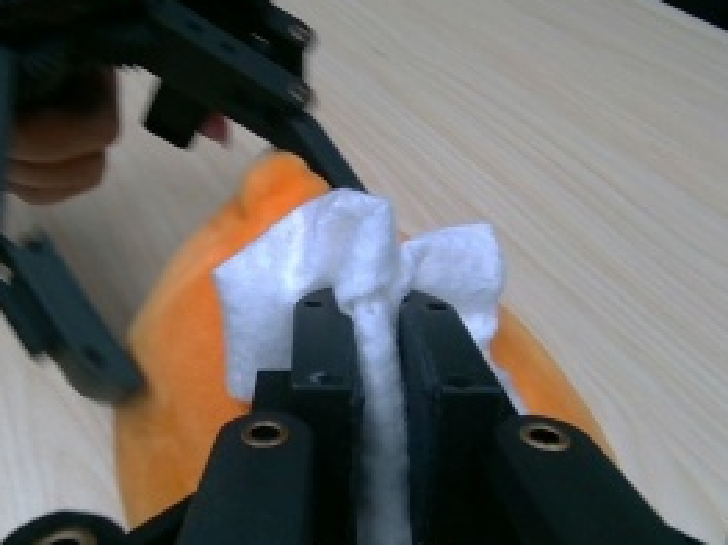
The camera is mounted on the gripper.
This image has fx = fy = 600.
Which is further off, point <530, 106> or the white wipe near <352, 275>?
The farther one is point <530, 106>.

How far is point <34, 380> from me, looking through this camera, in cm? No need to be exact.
22 cm or so.

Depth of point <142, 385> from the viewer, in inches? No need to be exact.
Roughly 4 in from the viewpoint.

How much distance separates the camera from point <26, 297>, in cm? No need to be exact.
Point <26, 297> sits about 12 cm away.

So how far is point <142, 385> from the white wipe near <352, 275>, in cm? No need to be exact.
It's about 5 cm.

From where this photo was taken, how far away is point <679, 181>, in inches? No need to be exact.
Maybe 14 in.

